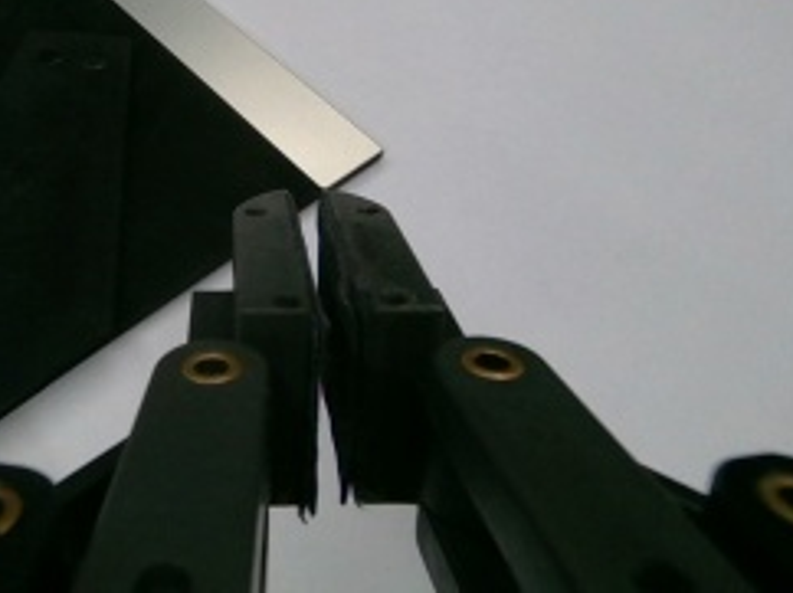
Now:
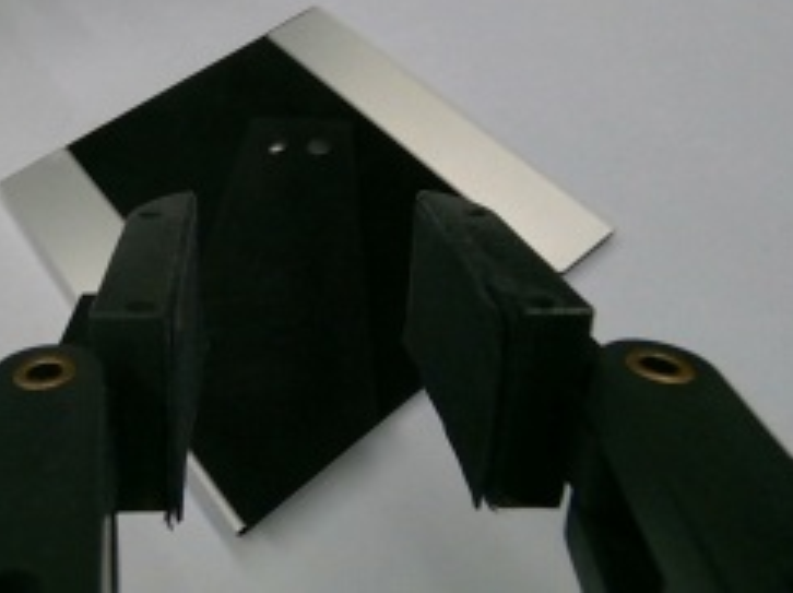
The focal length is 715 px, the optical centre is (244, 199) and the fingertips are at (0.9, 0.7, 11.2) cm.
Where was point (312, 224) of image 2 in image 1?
[76, 136]
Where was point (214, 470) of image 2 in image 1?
out of view
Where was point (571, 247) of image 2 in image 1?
[337, 166]
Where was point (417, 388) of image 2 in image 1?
[168, 302]
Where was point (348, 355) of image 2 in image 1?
[93, 266]
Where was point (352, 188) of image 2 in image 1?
[122, 102]
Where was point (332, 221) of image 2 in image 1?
[97, 133]
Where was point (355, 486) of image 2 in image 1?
[84, 400]
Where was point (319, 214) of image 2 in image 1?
[84, 127]
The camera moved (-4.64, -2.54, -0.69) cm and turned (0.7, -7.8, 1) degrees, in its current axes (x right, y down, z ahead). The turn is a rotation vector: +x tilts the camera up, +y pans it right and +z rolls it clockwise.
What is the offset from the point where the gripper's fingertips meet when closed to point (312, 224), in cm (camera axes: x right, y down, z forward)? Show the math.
Match in image 1: (76, 136)
Lens distortion: small
Corrected for the turn = (76, 136) rotated by (-0.7, 7.8, -1) degrees = (175, 148)
Parallax in x = 175 - 312 = -137 px
Pixels from centre = 175 - 244 = -69 px
Depth = (focal length * move right - pixels from centre * move ahead) / parallax = (715 * (-4.64) - (-69) * (-0.69)) / (-137) = (-3317.6 - 47.61) / (-137) = -3365.21 / (-137) = 24.6 cm
Right of the camera = (x - centre x) * depth / focal length = (312 - 244) * 24.6 / 715 = 2.3 cm
Down from the camera = (y - centre y) * depth / focal length = (224 - 199) * 24.6 / 715 = 0.9 cm
Offset = (right, down, depth) - fingertips = (2.3, 0.9, 24.6) - (0.9, 0.7, 11.2) = (1.4, 0.2, 13.4) cm
Would the fingertips close on that exact spot? no
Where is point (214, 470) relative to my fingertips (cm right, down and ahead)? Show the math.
Match in image 1: out of view, so can't triangulate
Estimated depth ≈ 20.2 cm
Right of the camera = (x - centre x) * depth / focal length = (214 - 244) * 20.2 / 715 = -0.8 cm
Down from the camera = (y - centre y) * depth / focal length = (470 - 199) * 20.2 / 715 = 7.7 cm
Offset = (right, down, depth) - fingertips = (-0.8, 7.7, 20.2) - (0.9, 0.7, 11.2) = (-1.7, 7.0, 9.0) cm
Would the fingertips close on that exact spot? no
